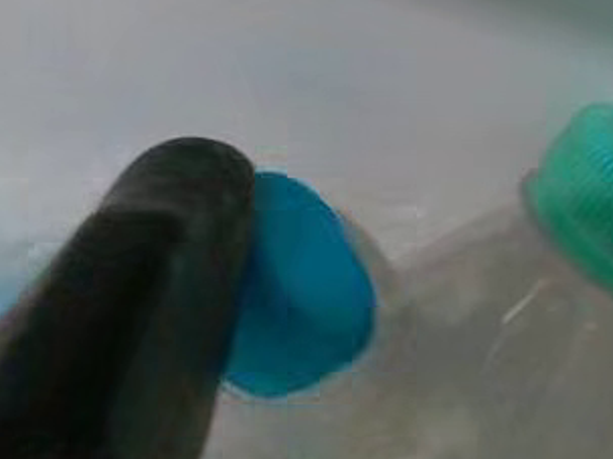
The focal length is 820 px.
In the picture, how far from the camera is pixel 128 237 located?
0.075m

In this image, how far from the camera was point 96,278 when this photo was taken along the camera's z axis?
71mm

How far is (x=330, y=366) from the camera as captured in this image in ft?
0.340

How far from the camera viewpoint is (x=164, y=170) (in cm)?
8.9

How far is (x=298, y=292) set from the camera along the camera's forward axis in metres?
0.101

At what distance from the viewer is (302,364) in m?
0.103

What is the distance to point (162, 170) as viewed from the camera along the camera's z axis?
0.089m

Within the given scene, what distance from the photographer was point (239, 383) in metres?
0.105

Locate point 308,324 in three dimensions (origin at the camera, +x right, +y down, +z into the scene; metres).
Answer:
(0.000, 0.011, 0.100)

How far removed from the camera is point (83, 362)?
2.58 inches

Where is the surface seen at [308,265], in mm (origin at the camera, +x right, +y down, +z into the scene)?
(0, 4, 102)
